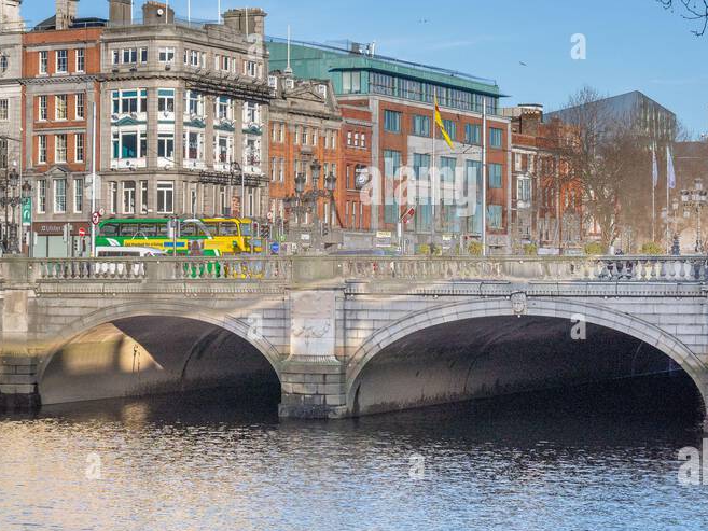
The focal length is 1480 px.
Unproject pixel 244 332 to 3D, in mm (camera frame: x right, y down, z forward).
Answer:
(-3613, 2200, 49002)

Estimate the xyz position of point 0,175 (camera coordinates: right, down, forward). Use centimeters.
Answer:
(-1696, -436, 7180)

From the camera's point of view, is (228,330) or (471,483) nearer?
(471,483)

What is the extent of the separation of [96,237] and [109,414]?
2313 centimetres

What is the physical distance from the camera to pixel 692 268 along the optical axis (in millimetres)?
43614

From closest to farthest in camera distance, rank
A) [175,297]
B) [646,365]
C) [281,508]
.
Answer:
[281,508], [175,297], [646,365]

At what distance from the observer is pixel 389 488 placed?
35759 millimetres

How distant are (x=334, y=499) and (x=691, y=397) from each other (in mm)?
25879

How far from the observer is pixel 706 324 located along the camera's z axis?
138 feet

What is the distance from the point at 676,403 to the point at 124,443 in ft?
70.8

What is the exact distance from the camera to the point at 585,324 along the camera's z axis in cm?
4960

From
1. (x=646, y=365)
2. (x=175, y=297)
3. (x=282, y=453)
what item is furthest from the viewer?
(x=646, y=365)

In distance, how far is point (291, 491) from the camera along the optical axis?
35.4 metres

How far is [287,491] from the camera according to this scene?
3543 cm

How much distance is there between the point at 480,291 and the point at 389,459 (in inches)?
290

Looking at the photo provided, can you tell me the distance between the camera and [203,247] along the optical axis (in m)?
71.4

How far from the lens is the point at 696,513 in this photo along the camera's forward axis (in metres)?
32.4

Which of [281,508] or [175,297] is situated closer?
[281,508]

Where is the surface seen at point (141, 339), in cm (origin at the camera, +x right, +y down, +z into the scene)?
(-796, 279, 5602)

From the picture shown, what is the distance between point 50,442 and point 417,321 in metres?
11.6

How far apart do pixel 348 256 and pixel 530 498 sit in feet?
50.5

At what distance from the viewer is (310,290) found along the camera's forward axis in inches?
1863
